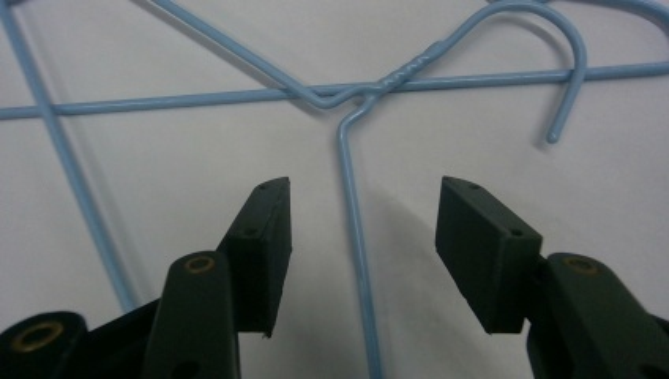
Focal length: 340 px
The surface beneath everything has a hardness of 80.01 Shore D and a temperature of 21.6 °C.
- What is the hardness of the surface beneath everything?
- The surface has a hardness of 80.01 Shore D.
- The white desk at pixel x=198, y=158 and the surface at x=617, y=363: which one is nearer to the camera?
- the surface at x=617, y=363
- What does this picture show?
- A robot gripper with two black fingers is open above blue wire hangers lying on a white surface.
- Give the depth of the surface at x=130, y=193 relative to the camera. Measure in m.
- 0.140 m
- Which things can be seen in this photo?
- Blue wire hangers, black gripper fingers and a white surface.
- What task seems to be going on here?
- Picking up a hanger.
- Please identify which of the surface at x=226, y=225 and the surface at x=194, y=266 is nearest the camera.
- the surface at x=194, y=266
